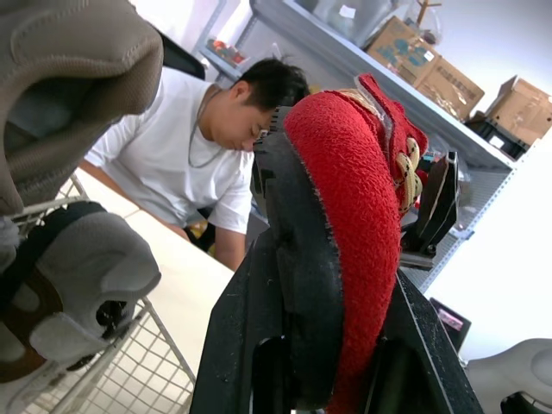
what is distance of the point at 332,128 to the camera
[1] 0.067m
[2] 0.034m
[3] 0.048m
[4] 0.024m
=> 1
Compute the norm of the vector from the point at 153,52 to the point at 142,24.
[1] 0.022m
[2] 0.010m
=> 2
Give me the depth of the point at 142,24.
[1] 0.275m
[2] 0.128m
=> 2
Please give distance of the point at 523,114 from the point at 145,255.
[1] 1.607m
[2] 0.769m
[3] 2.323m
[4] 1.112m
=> 1
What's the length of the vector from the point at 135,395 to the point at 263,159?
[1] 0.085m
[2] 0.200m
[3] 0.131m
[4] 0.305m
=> 4
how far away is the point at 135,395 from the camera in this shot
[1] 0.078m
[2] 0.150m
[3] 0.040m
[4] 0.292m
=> 4
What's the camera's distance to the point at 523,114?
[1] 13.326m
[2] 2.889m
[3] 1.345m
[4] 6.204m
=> 3
